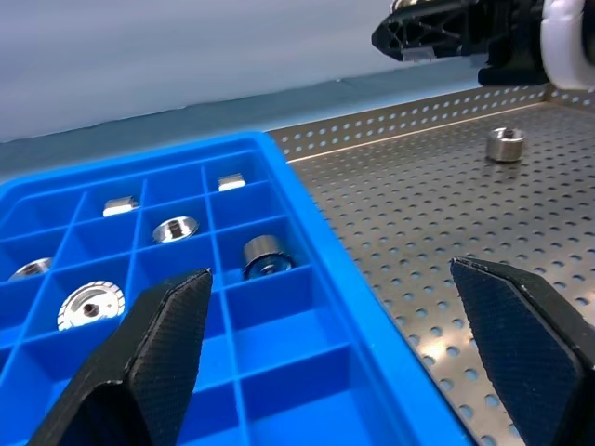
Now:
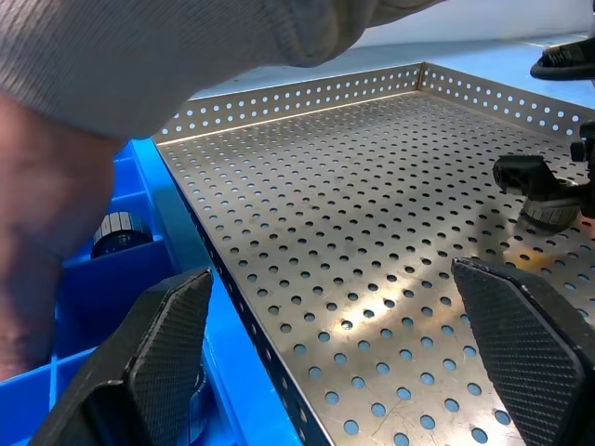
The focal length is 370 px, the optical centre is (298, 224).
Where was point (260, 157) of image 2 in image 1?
[379, 178]
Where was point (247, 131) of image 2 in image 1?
[363, 150]
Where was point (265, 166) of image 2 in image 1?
[386, 187]
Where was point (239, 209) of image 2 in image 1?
[366, 231]
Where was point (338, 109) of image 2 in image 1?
[457, 125]
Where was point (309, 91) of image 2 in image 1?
[425, 109]
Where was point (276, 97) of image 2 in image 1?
[392, 115]
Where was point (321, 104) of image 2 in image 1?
[438, 121]
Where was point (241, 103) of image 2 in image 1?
[357, 123]
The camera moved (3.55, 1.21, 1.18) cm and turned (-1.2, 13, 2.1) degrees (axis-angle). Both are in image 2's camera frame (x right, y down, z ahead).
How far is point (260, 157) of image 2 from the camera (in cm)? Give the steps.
Same point in image 1: (379, 178)
Lens distortion: small
With the camera's turn undone = (379, 178) rotated by (1.2, -13, -2.1) degrees = (292, 170)
Parallax in x = 292 - 260 = 32 px
Pixels from centre = 292 - 298 = -6 px
Depth = (focal length × move right - pixels from centre × move ahead) / parallax = (370 × 3.55 - (-6) × 1.18) / 32 = (1313.5 - (-7.08)) / 32 = 1320.58 / 32 = 41.3 cm
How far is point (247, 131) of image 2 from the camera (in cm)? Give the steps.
Same point in image 1: (363, 150)
Lens distortion: small
With the camera's turn undone = (363, 150) rotated by (1.2, -13, -2.1) degrees = (276, 142)
Parallax in x = 276 - 247 = 29 px
Pixels from centre = 276 - 298 = -22 px
Depth = (focal length × move right - pixels from centre × move ahead) / parallax = (370 × 3.55 - (-22) × 1.18) / 29 = (1313.5 - (-25.96)) / 29 = 1339.46 / 29 = 46.2 cm
